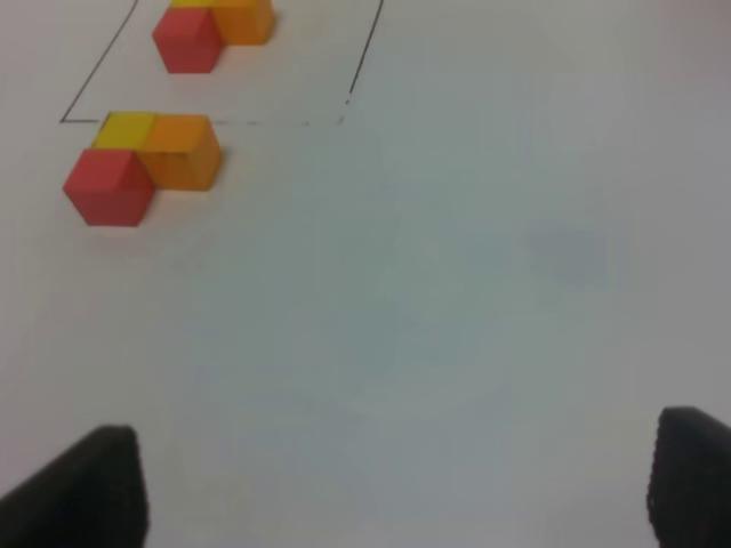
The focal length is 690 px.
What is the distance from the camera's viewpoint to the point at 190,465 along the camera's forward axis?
38.6 centimetres

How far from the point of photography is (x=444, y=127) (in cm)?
53.0

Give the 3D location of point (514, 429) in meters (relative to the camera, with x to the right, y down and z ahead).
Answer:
(0.079, 0.083, 0.376)

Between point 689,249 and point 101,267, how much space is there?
388mm

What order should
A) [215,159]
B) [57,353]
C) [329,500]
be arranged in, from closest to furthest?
1. [329,500]
2. [57,353]
3. [215,159]

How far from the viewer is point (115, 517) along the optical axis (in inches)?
4.22

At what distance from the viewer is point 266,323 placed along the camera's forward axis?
1.441 ft

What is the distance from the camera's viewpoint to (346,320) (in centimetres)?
43.4

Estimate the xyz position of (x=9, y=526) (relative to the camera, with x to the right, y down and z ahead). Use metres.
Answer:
(-0.043, 0.031, 0.085)

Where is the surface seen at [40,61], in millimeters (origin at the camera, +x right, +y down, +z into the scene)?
(-308, -202, 661)

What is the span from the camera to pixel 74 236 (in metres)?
0.51

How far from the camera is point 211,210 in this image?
509 mm

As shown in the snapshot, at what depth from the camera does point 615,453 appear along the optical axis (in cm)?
36.1

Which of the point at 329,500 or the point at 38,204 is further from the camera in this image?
the point at 38,204

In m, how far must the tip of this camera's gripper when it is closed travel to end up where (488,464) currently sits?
0.26

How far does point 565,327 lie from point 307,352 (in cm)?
15.4

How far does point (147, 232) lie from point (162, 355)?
110 mm

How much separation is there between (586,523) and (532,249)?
0.17m

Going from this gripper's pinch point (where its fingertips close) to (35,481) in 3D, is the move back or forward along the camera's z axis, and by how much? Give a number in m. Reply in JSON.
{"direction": "back", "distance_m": 0.026}

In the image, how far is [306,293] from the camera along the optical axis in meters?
0.45

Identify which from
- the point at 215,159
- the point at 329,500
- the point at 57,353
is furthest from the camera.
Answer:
the point at 215,159

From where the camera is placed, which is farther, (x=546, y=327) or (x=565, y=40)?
(x=565, y=40)

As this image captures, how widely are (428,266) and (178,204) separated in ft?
0.64

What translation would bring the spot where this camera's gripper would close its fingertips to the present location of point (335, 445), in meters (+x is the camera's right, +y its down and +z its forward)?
(-0.021, 0.064, 0.262)

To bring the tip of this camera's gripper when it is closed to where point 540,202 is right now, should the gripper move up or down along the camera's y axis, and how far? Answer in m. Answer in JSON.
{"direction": "up", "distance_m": 0.079}

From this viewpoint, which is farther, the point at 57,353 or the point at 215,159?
the point at 215,159

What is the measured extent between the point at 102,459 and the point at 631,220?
16.22 inches
